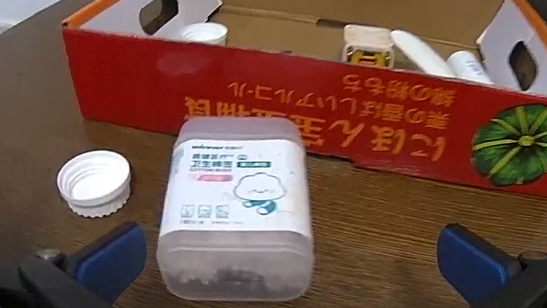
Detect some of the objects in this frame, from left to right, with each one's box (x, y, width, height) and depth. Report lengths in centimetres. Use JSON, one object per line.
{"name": "white bottle cap", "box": [57, 150, 74, 68], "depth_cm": 22.5}
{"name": "clear plastic container", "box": [157, 117, 157, 184], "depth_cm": 17.0}
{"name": "white bottle cap", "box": [179, 22, 49, 23], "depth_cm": 38.4}

